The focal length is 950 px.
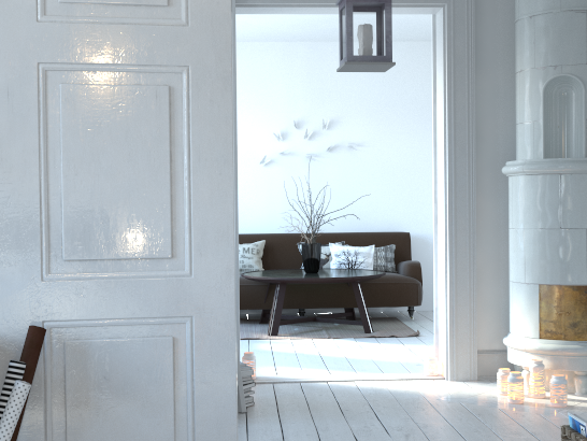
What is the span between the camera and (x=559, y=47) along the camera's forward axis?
5420mm

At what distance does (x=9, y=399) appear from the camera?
95.3 inches

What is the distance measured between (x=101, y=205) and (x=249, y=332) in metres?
5.65

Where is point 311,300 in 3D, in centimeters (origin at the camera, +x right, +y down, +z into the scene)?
(17, 75, 890)

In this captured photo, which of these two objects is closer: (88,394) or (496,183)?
(88,394)

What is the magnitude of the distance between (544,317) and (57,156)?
354cm

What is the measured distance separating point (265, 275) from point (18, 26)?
5802mm

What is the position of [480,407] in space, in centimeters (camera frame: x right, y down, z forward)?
(100, 100, 511)

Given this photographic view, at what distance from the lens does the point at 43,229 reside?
8.71 ft

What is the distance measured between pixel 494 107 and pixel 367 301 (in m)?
3.36

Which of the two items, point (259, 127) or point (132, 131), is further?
point (259, 127)

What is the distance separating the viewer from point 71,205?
2.67 meters

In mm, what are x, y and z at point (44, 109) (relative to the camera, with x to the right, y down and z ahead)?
(-692, -309, 2658)

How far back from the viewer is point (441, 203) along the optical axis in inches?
237

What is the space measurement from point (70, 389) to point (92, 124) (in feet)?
2.45

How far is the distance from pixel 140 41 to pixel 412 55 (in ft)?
24.6

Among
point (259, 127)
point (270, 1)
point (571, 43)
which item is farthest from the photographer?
point (259, 127)

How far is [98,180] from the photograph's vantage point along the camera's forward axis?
8.81 ft

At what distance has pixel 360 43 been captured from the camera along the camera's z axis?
4.22 metres

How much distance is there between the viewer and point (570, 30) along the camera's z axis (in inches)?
213

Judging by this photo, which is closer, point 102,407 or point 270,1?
point 102,407

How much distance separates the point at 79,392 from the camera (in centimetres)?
268

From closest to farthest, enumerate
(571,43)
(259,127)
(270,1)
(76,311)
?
(76,311) → (571,43) → (270,1) → (259,127)
